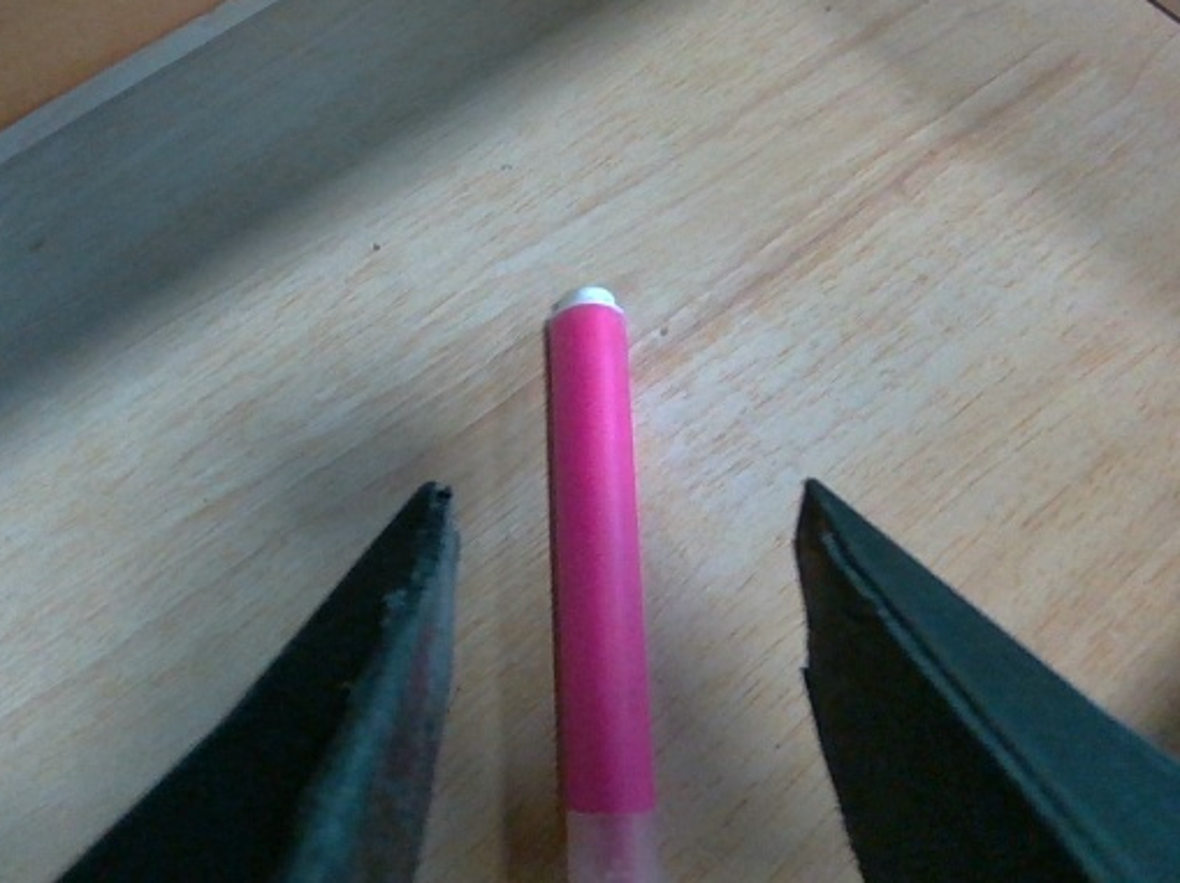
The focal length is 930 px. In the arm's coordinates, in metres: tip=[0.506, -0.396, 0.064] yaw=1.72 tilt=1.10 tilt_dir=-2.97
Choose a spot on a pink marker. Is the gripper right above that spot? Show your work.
Pink marker: pixel (596, 524)
Going straight down, the gripper lands at: (585, 674)
Gap right in the image ~ 0.003 m
Gap up in the image ~ 0.027 m
Image right, in the arm's axes = (cos(yaw), sin(yaw)) = (cos(1.72), sin(1.72)) = (-0.149, 0.989)
Image up, in the arm's axes = (-sin(yaw), cos(yaw)) = (-0.989, -0.149)
Move = gap right * image right + gap up * image up = 0.003 * (-0.149, 0.989) + 0.027 * (-0.989, -0.149) = (-0.027, -0.001) m
Goal = tip + move = (0.506, -0.396) + (-0.027, -0.001) = (0.479, -0.397) m
Length of the move = sqrt((-0.027)**2 + (-0.001)**2) = 0.027 m
Lined up (within 0.02 m)? 0.027 >= 0.02, so no
